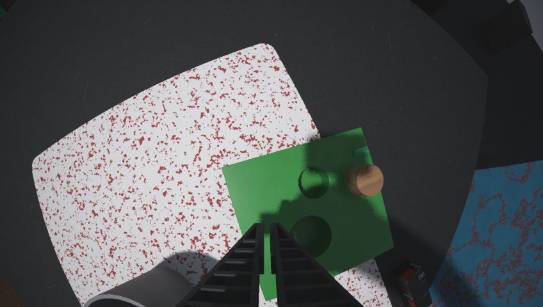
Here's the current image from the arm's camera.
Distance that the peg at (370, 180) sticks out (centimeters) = 2.5 centimeters
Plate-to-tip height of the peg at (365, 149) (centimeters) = 1.7 centimeters
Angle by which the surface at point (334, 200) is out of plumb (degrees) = 90°
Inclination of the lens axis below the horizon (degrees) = 79°
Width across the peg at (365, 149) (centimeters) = 0.6 centimeters
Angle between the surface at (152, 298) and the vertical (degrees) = 7°
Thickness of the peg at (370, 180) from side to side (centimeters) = 2.9 centimeters
